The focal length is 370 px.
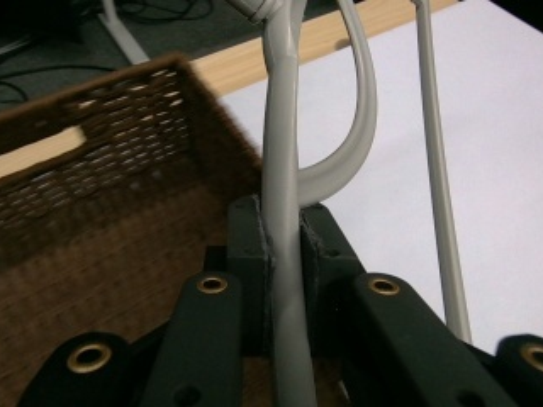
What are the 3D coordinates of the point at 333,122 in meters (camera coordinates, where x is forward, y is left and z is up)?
(0.437, -0.071, 0.094)

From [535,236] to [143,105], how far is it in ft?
1.266

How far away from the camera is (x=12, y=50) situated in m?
1.390

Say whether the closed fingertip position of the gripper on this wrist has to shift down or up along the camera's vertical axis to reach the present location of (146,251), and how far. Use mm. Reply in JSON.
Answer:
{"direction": "down", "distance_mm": 33}

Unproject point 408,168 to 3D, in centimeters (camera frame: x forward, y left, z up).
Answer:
(40.9, -14.6, 3.7)

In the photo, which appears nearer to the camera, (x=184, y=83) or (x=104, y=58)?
(x=184, y=83)

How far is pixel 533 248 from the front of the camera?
37.1 centimetres

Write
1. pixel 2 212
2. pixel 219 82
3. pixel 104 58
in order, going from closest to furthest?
pixel 2 212, pixel 219 82, pixel 104 58

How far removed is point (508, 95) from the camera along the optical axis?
0.495 m

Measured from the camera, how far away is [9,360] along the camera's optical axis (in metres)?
0.249

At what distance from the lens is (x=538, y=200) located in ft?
1.326

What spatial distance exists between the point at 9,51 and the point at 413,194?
166.3 cm

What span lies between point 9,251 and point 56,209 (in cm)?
5.0

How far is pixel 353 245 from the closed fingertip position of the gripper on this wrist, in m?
0.252

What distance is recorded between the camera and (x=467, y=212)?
0.386 m

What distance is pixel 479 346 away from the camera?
12.38 inches

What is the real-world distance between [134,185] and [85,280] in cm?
9.4

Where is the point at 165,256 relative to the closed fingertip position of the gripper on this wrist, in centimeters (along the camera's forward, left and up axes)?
(19.0, 9.0, -3.7)

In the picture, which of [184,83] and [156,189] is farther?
[156,189]

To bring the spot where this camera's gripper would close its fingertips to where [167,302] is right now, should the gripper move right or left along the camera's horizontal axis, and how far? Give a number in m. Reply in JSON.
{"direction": "left", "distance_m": 0.084}

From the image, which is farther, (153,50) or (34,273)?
(153,50)

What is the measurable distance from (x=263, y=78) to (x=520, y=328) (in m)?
0.383

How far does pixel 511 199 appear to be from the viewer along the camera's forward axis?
0.401 m

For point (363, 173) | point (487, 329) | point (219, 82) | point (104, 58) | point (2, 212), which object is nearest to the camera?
point (2, 212)

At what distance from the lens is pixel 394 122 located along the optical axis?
446 mm

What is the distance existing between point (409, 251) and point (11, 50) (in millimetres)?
1693

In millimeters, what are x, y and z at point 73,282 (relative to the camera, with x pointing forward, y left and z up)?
(282, 158, -63)
